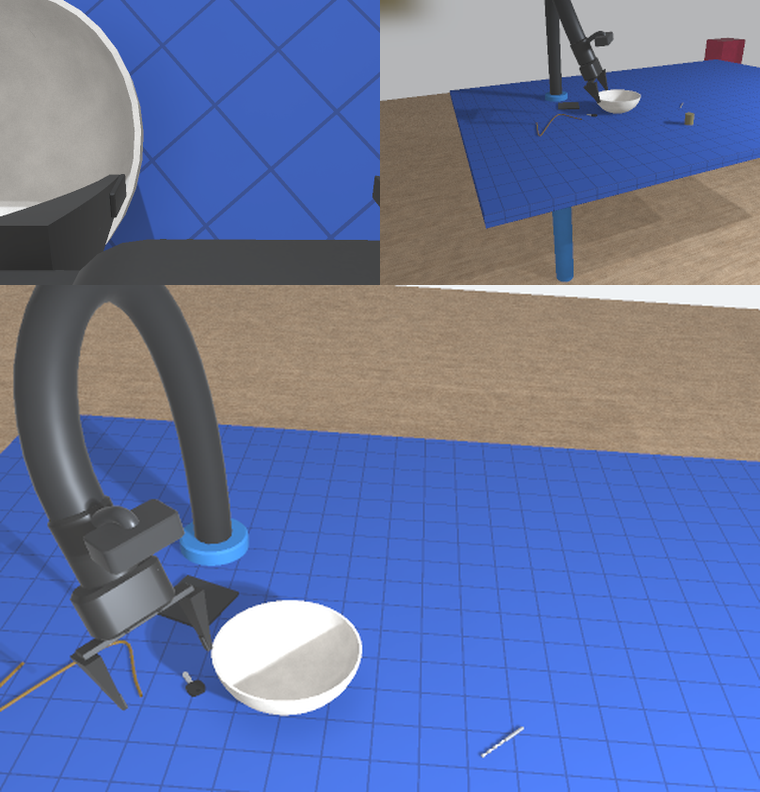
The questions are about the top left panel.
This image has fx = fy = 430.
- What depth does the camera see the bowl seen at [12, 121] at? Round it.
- approximately 26cm
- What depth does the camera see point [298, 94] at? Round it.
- approximately 23cm
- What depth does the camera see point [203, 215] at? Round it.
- approximately 24cm
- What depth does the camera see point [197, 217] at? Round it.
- approximately 24cm
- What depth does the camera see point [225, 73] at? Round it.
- approximately 24cm
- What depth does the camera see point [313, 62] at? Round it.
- approximately 23cm
